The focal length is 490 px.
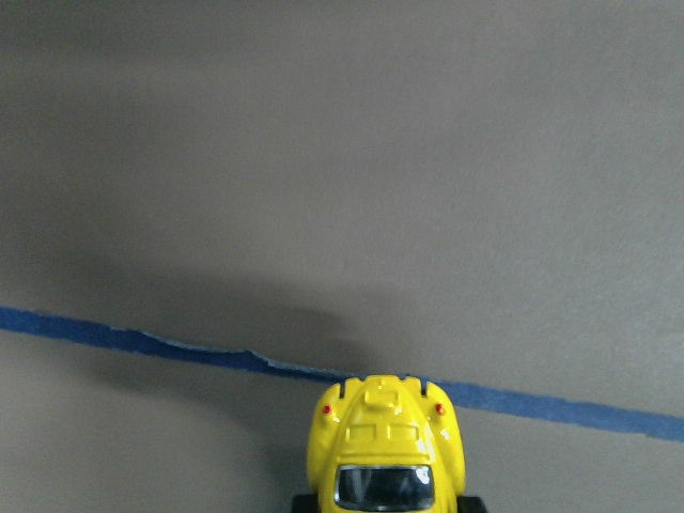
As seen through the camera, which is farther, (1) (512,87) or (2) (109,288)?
(2) (109,288)

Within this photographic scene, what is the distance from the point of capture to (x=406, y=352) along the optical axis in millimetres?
192

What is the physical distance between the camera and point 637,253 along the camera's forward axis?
17.8 centimetres

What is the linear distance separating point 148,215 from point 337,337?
0.290ft

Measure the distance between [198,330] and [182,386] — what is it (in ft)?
0.082

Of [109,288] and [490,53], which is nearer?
[490,53]

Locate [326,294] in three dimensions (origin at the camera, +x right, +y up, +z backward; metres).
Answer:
(-0.007, -0.015, -0.192)

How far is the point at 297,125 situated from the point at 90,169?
8.4 centimetres

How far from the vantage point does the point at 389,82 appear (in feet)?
0.584

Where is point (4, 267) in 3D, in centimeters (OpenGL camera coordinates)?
(-14.0, -0.5, -20.3)

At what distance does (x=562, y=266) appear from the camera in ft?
0.595

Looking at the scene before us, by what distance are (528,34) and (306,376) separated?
0.493ft

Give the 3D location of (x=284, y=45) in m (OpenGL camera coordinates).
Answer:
(-0.021, 0.076, -0.180)

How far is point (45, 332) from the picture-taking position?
0.674 ft

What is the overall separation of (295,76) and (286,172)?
35mm

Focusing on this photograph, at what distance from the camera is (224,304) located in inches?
7.72

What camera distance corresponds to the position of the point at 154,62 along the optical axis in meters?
0.185

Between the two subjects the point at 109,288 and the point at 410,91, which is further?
the point at 109,288

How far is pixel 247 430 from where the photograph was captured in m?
0.203

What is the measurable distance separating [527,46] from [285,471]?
18.7 cm

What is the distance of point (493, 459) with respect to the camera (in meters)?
0.194
